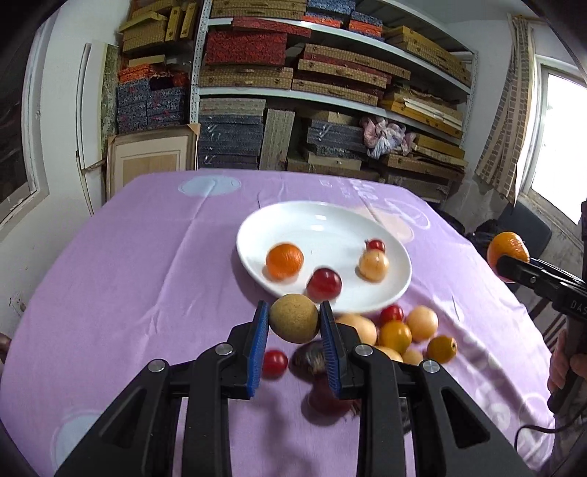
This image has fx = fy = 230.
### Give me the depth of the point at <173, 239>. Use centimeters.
Estimated at 33.6 cm.

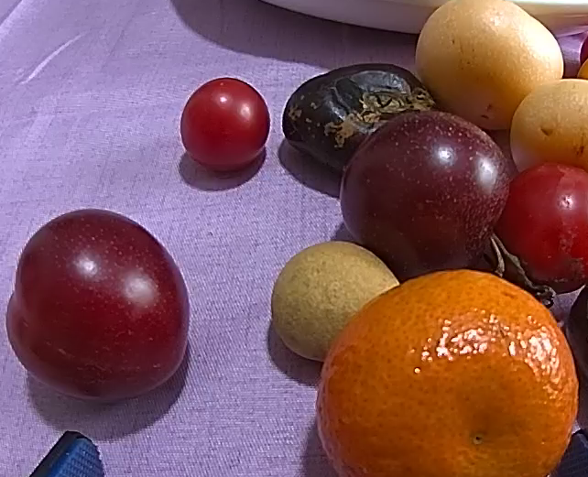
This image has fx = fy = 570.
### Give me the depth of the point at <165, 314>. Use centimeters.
Estimated at 10.6 cm.

